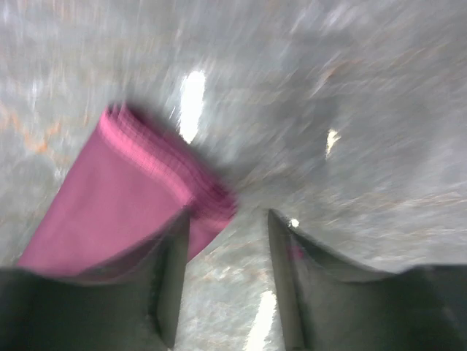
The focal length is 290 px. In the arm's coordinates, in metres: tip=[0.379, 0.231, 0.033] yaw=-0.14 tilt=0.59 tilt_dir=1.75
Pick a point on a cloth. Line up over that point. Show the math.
Cloth: pixel (135, 175)
Spot straight below the gripper: (231, 210)
Gap right in the picture ≈ -0.054 m
Gap up in the picture ≈ 0.018 m
Picture right, in the arm's axes = (cos(yaw), sin(yaw)) = (cos(-0.14), sin(-0.14)) = (0.990, -0.140)
Picture up, in the arm's axes = (-sin(yaw), cos(yaw)) = (0.140, 0.990)
Move = gap right * picture right + gap up * picture up = -0.054 * (0.990, -0.140) + 0.018 * (0.140, 0.990) = (-0.051, 0.025) m
Target = tip + move = (0.379, 0.231) + (-0.051, 0.025) = (0.328, 0.256) m
Distance to move = sqrt((-0.051)^2 + 0.025^2) = 0.057 m
Already lined up (within 0.02 m)? 0.057 >= 0.02, so no
